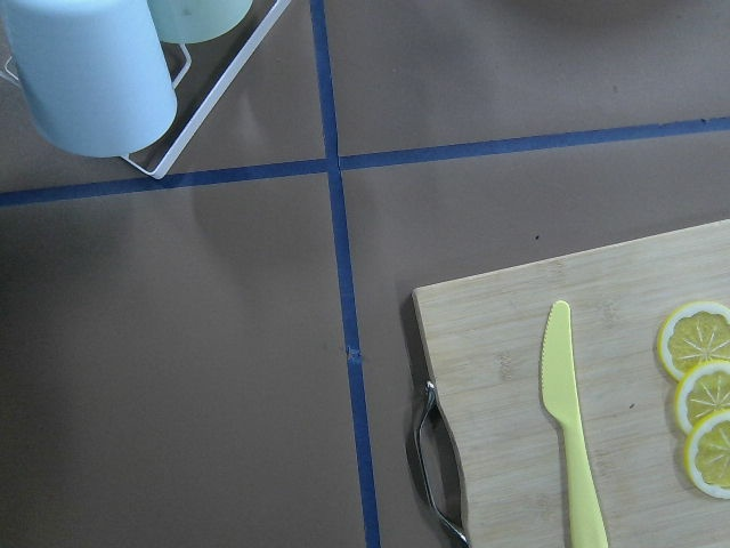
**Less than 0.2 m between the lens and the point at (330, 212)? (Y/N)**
N.

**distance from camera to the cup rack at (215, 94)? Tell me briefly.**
Approximately 0.376 m.

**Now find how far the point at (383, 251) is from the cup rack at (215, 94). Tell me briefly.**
Close to 0.163 m.

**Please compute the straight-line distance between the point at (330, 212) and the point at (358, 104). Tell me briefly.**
Around 0.081 m, point to point.

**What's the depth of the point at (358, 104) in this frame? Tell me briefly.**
The camera is 0.380 m from the point at (358, 104).

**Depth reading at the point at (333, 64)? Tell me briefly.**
That's 0.382 m.

